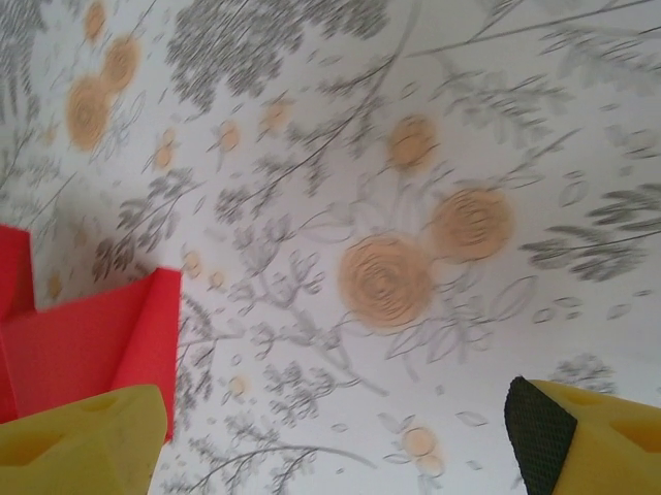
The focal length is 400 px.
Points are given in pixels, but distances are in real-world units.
(1) How far is the point at (397, 162) located from the point at (644, 117)? Round it.
Solution: Just about 0.08m.
(2) How far away from the viewer does the point at (608, 164) sit? Round it.
Solution: I'd say 0.13m.
(3) Okay, the point at (117, 46) versus the point at (644, 117): which one's closer to the camera?
Solution: The point at (644, 117), it seems.
